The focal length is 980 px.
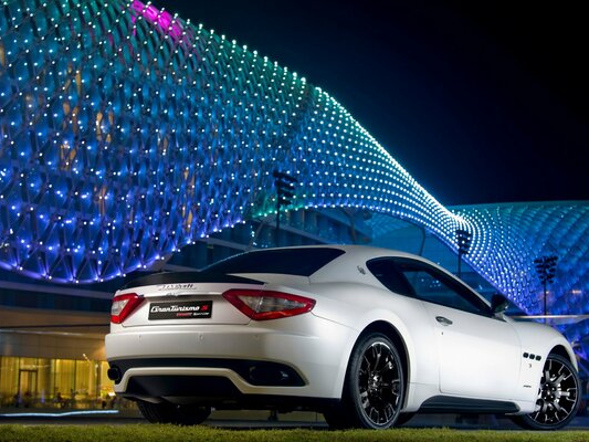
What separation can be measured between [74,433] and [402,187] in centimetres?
7320

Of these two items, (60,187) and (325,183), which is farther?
(325,183)

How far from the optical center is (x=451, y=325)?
8324 millimetres

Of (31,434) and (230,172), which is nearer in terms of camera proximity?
(31,434)

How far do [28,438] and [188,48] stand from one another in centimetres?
4647

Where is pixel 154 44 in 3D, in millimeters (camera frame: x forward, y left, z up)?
(46957, 6730, 8452)

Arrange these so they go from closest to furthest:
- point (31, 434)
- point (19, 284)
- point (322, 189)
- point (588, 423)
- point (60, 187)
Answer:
point (31, 434) → point (588, 423) → point (60, 187) → point (19, 284) → point (322, 189)

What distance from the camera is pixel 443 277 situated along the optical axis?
29.2 ft

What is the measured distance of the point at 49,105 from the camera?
128ft

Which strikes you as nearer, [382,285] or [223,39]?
[382,285]

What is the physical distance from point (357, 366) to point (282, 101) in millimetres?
55290

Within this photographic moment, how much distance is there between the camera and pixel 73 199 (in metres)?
43.9

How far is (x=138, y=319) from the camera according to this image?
750 centimetres

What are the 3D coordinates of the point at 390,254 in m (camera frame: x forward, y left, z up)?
(8.36, -0.82, -0.29)

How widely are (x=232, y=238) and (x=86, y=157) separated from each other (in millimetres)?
32469

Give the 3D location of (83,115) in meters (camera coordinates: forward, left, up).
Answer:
(42.06, 9.06, 4.53)

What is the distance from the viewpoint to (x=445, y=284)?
8.99m

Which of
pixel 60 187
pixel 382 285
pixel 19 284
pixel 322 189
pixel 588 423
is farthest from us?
pixel 322 189

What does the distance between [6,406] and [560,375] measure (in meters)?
11.9

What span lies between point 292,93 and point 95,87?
75.5ft

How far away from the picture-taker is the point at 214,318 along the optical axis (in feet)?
23.2

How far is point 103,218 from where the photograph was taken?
153 feet

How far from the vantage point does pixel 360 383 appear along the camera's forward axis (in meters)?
7.38
